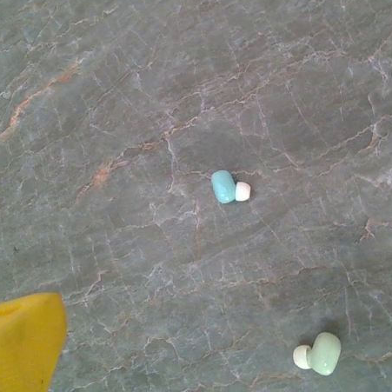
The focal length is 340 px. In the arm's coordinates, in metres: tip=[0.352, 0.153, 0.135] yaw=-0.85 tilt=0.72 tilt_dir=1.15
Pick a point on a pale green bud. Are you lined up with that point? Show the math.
Pale green bud: at (320, 355)
Going straight down, the gripper lands at: (299, 274)
Error right in the picture ≈ 0.011 m
Error up in the picture ≈ -0.042 m
Picture right, in the arm's axes = (cos(yaw), sin(yaw)) = (cos(-0.85), sin(-0.85)) = (0.660, -0.751)
Picture up, in the arm's axes = (-sin(yaw), cos(yaw)) = (0.751, 0.660)
Move = error right × picture right + error up × picture up = 0.011 × (0.660, -0.751) + (-0.042) × (0.751, 0.660) = (-0.024, -0.036) m
New position = tip + move = (0.352, 0.153) + (-0.024, -0.036) = (0.328, 0.117) m
Length of the move = √((-0.024)² + (-0.036)²) = 0.043 m
Lined up (within 0.02 m)? 0.043 ≥ 0.02, so no
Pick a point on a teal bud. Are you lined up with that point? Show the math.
Teal bud: at (229, 186)
Going straight down, the gripper lands at: (299, 274)
Error right in the picture ≈ -0.040 m
Error up in the picture ≈ 0.053 m
Picture right, in the arm's axes = (cos(yaw), sin(yaw)) = (cos(-0.85), sin(-0.85)) = (0.660, -0.751)
Picture up, in the arm's axes = (-sin(yaw), cos(yaw)) = (0.751, 0.660)
Move = error right × picture right + error up × picture up = -0.040 × (0.660, -0.751) + 0.053 × (0.751, 0.660) = (0.013, 0.065) m
New position = tip + move = (0.352, 0.153) + (0.013, 0.065) = (0.365, 0.218) m
Length of the move = √(0.013² + 0.065²) = 0.066 m
Lined up (within 0.02 m)? 0.066 ≥ 0.02, so no
